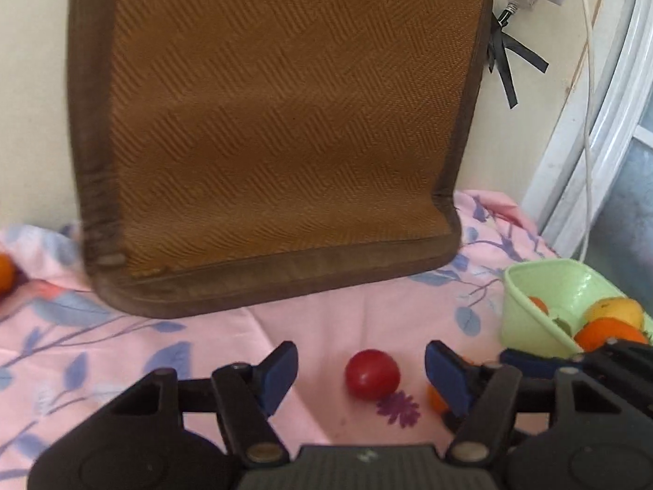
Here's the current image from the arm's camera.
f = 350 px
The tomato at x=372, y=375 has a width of 3.0 cm.
